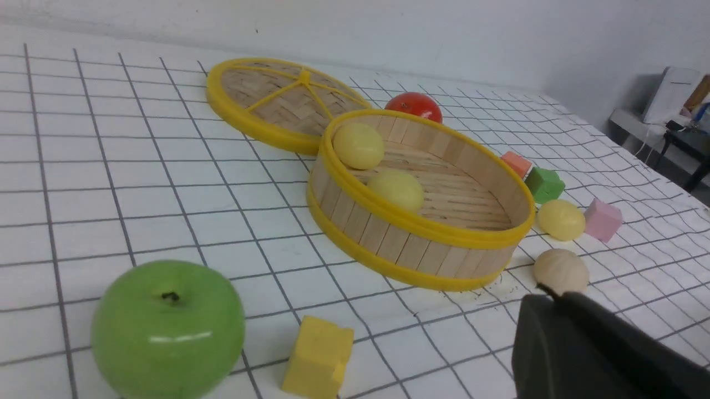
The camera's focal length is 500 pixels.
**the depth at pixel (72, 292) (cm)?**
About 32.0 cm.

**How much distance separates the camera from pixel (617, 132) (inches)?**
About 53.4 in.

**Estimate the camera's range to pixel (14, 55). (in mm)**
About 537 mm.

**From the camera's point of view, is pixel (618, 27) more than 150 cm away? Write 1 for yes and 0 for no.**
0

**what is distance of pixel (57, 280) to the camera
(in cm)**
About 32.3 cm.

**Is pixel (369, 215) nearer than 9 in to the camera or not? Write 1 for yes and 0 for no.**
0

